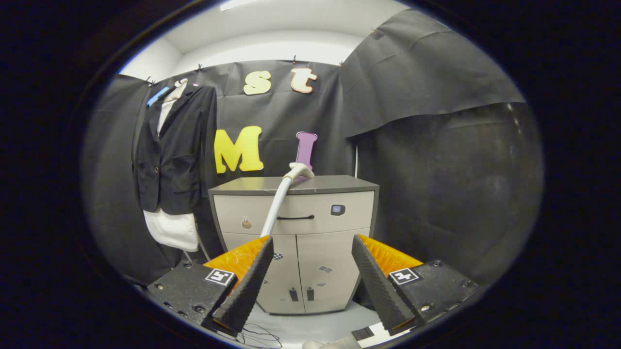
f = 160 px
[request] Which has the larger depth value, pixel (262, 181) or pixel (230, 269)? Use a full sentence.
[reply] Comparing pixel (230, 269) and pixel (262, 181), the more distant object is pixel (262, 181).
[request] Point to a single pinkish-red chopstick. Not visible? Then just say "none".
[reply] none
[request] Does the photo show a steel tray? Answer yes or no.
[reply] No
